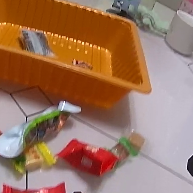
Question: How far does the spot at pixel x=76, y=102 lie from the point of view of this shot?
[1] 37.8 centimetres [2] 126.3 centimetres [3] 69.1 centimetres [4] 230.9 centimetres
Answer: 1

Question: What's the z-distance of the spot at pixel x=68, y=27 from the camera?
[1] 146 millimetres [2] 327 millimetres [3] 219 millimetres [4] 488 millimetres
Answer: 4

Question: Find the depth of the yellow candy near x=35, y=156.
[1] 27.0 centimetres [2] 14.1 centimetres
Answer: 1

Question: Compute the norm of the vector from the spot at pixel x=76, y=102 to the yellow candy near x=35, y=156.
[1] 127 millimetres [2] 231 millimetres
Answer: 1

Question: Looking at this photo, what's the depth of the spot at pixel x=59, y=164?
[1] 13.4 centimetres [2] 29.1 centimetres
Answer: 2

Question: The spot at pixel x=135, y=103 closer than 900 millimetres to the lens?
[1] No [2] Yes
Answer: 2

